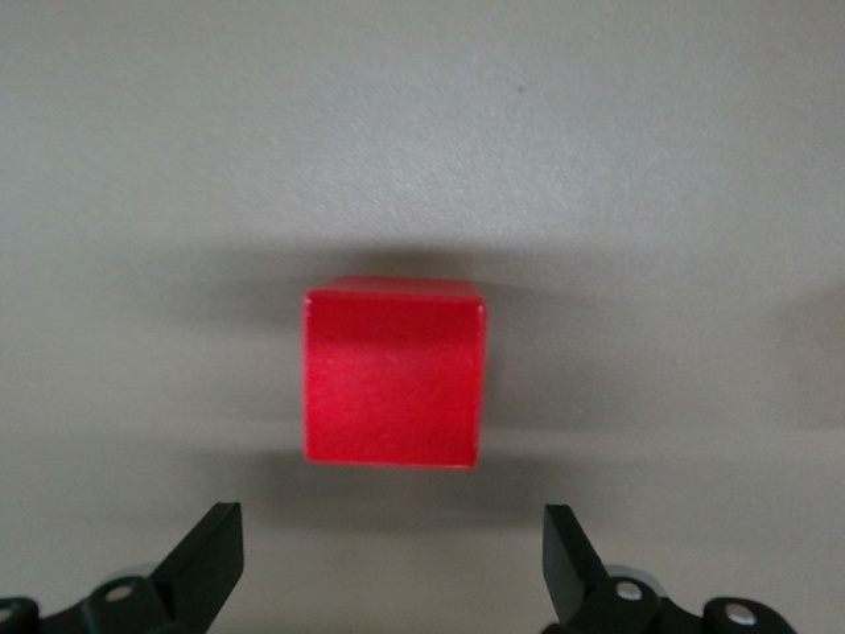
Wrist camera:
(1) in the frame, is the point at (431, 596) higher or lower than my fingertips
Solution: lower
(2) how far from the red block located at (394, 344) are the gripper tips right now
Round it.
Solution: 0.06 m
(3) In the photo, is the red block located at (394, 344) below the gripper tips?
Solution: no
